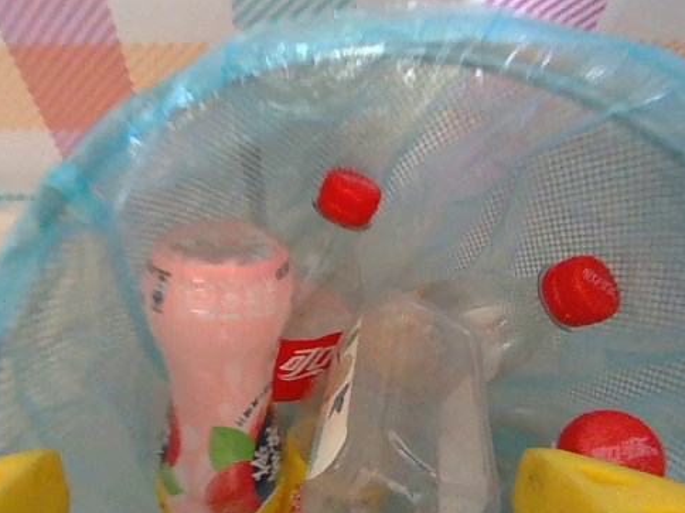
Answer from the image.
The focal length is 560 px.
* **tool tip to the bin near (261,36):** 17.6 centimeters
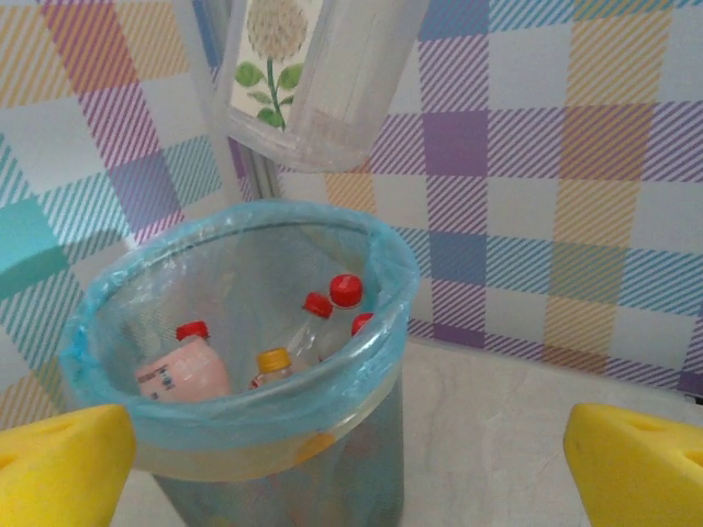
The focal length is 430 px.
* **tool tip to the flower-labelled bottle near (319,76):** 11.1 centimeters
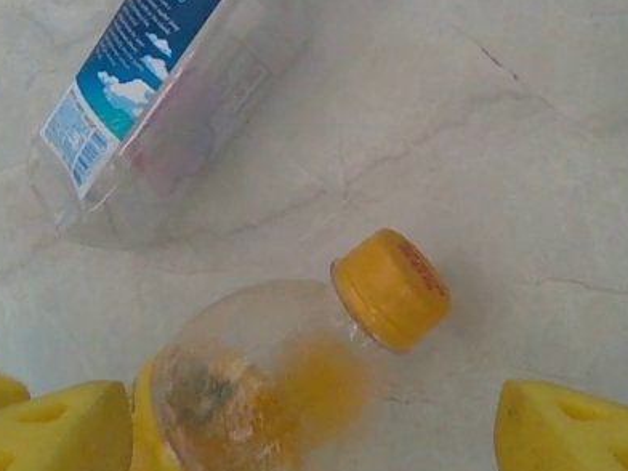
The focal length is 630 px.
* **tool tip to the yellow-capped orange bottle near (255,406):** 8.4 centimeters
